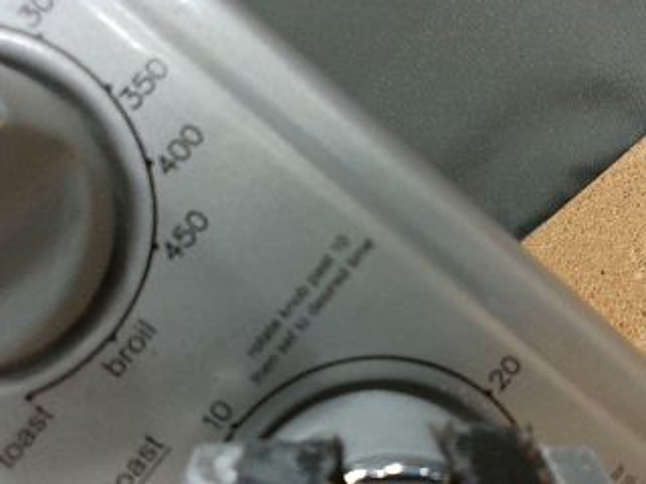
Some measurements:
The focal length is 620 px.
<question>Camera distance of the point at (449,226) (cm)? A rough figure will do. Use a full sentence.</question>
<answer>Relative to the camera, the point at (449,226) sits at a depth of 7 cm.</answer>
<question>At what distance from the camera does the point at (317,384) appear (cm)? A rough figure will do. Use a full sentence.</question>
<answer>The camera sees the point at (317,384) at a depth of 7 cm.</answer>
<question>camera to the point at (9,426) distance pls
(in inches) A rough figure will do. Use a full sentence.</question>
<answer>In this image, the depth of the point at (9,426) is roughly 3 in.</answer>
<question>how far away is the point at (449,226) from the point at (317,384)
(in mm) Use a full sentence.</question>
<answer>A straight line from the point at (317,384) to the point at (449,226) would be 24 mm long.</answer>
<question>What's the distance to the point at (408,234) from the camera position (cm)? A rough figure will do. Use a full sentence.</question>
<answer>From the lens, the point at (408,234) is about 7 cm away.</answer>
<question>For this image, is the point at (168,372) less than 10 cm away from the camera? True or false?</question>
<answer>True.</answer>
